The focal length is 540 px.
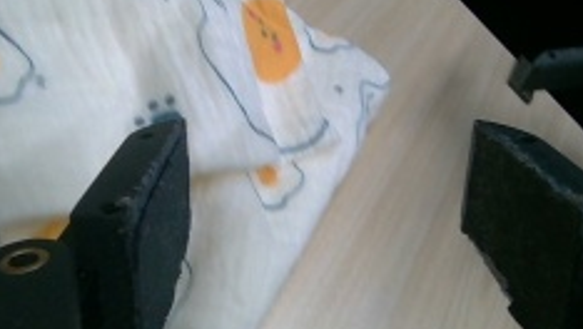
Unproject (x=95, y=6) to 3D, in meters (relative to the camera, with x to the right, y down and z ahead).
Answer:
(-0.060, -0.048, 0.161)

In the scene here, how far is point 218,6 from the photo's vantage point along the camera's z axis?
7.22 inches

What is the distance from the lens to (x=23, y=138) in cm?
14.4

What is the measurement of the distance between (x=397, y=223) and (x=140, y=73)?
0.132 meters

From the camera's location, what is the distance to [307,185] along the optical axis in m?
0.194

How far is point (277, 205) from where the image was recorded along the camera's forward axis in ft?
0.595

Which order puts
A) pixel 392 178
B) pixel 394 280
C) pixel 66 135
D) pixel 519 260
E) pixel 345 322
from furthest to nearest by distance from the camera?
pixel 392 178
pixel 394 280
pixel 345 322
pixel 66 135
pixel 519 260

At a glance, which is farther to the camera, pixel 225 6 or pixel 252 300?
pixel 225 6

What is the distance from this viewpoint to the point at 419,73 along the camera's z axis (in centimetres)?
30.9

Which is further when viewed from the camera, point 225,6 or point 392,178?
point 392,178

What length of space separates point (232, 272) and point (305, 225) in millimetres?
35

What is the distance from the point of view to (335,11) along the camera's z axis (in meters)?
0.292

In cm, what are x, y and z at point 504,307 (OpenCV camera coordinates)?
(9.8, 6.6, 25.5)

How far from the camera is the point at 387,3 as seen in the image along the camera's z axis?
1.072 ft

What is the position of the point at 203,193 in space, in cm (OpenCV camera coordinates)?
(-2.7, 0.9, 16.8)

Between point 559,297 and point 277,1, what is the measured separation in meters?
0.168

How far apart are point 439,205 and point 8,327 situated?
23.0 cm

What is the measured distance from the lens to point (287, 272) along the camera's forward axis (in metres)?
0.182

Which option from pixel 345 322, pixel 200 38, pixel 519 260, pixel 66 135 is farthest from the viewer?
pixel 345 322

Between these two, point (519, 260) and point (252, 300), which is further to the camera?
point (252, 300)

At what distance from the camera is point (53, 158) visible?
14.4 cm

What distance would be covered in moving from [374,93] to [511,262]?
0.159 meters

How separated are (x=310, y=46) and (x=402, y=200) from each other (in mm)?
82
